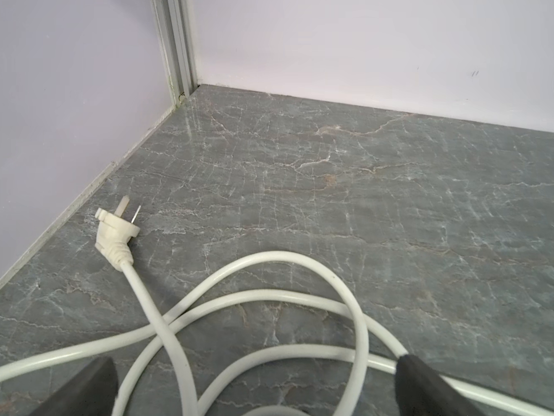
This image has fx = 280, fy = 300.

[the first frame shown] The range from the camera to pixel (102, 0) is 30 cm.
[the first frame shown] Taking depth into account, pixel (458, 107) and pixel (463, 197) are 16 cm apart.
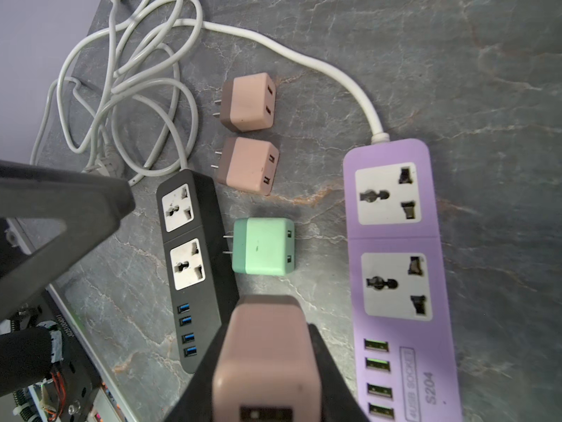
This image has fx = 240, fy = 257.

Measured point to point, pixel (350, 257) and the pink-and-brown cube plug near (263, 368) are 11 cm apart.
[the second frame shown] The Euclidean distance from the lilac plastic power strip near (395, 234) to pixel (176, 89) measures 28 cm.
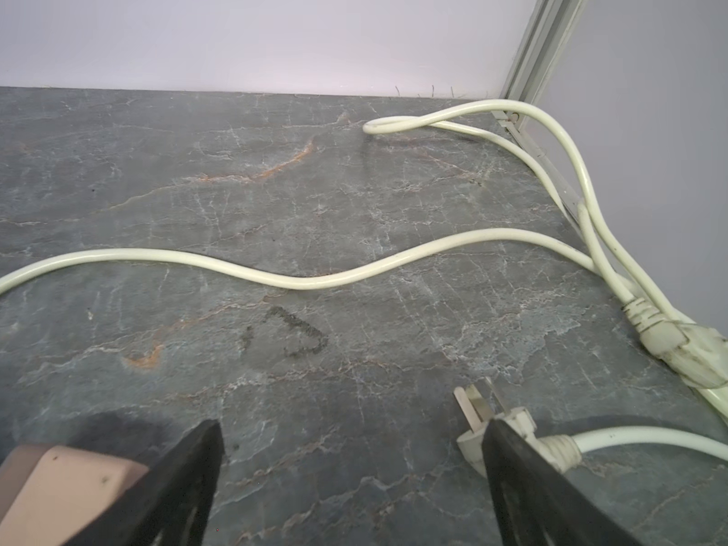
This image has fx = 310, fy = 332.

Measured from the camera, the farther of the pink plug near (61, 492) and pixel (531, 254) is pixel (531, 254).
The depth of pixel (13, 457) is 11 cm.
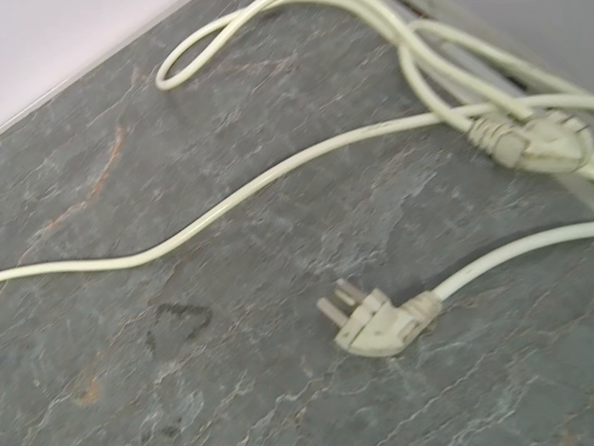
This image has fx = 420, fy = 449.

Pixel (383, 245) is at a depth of 28 cm.
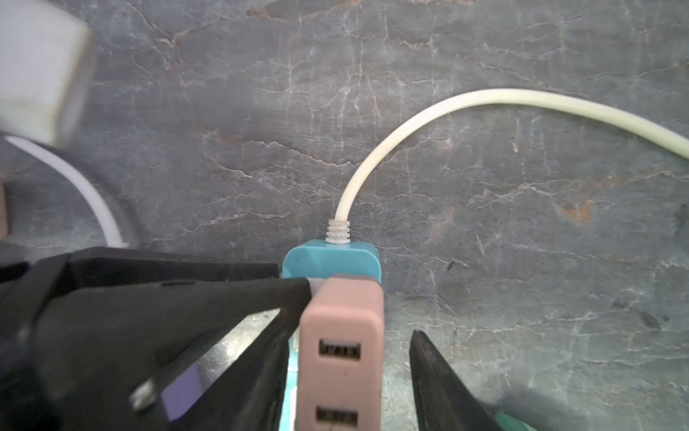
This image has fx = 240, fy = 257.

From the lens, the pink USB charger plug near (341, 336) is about 7 cm away.
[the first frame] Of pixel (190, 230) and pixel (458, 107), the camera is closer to pixel (190, 230).
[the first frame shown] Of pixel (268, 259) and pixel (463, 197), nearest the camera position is pixel (268, 259).
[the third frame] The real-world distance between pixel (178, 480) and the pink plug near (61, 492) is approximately 8 cm.
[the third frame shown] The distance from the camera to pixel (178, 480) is 7 cm.
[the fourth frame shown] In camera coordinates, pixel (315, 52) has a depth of 37 cm.
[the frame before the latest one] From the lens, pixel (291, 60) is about 37 cm away.
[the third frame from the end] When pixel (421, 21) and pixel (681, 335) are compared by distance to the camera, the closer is pixel (681, 335).
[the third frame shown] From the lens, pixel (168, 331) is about 17 cm away.
